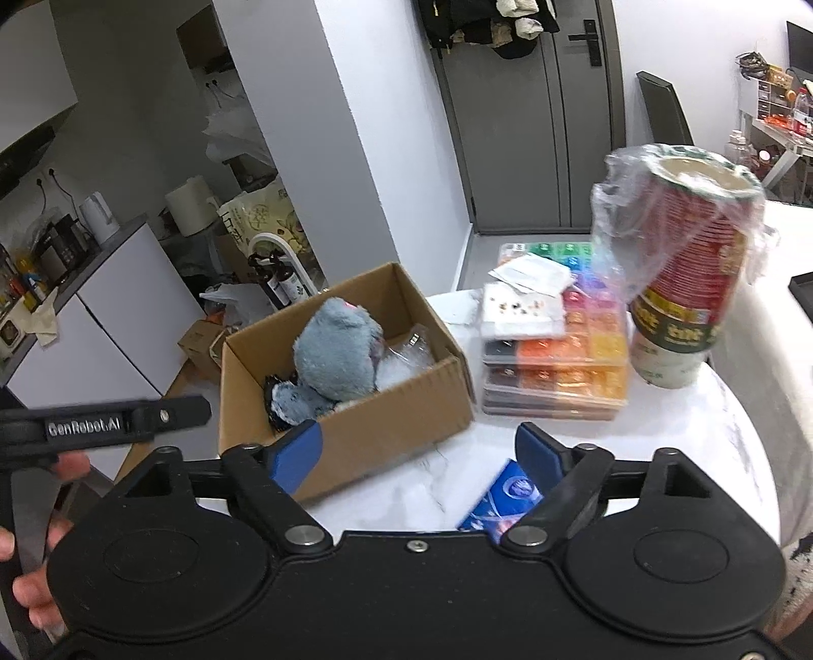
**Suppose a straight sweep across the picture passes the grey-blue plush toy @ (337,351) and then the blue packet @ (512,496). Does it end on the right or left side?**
right

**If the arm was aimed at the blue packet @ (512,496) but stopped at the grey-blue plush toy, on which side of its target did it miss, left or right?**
left

